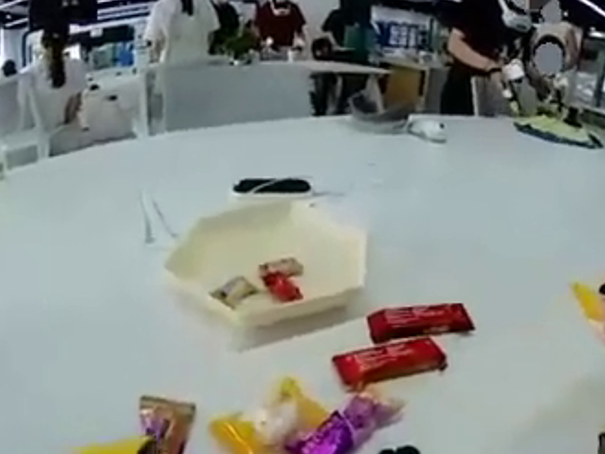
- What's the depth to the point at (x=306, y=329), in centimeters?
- In this image, the depth of the point at (x=306, y=329) is roughly 33.7 cm.
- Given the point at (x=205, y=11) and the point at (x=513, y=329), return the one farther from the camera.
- In this photo, of the point at (x=205, y=11) and the point at (x=513, y=329), the more distant one is the point at (x=205, y=11).
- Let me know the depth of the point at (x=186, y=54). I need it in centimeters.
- The depth at the point at (x=186, y=54) is 228.1 cm.
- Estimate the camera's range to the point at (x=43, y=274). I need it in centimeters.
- From the viewpoint of this photo, the point at (x=43, y=274) is 41.1 cm away.
